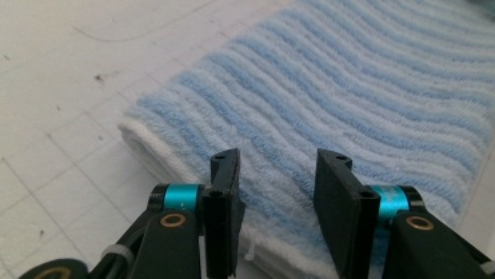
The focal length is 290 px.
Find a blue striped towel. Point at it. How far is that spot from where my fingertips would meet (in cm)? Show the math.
Where the fingertips would meet: pixel (274, 179), depth ~ 11.4 cm
Blue striped towel: pixel (375, 80), depth ~ 15.8 cm
Forward = object depth - fingertip depth = 15.8 - 11.4 = 4.4 cm
Right of the fingertips ~ 5.9 cm
Down from the fingertips ~ -5.1 cm
Total distance = sqrt(forward**2 + right**2 + down**2) = sqrt(4.4**2 + 5.9**2 + (-5.1)**2) = 9.0 cm
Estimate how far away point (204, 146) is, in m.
0.122
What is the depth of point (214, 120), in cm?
13.1
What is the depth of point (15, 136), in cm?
13.5
